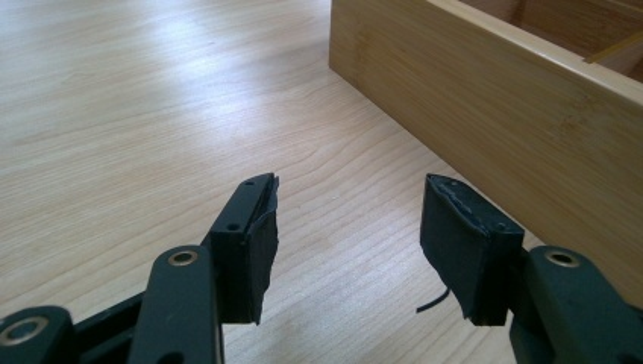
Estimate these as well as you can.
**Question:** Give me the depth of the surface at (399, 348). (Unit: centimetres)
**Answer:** Its depth is about 12.5 centimetres.

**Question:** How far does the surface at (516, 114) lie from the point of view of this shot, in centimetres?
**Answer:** I'd estimate 14.1 centimetres.

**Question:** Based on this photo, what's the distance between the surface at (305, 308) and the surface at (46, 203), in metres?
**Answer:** Approximately 0.142 metres.

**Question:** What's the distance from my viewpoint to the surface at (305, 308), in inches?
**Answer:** Estimated at 5.3 inches.

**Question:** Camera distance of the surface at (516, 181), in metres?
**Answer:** 0.155 metres or so.

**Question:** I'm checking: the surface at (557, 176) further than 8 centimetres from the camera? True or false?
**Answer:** True

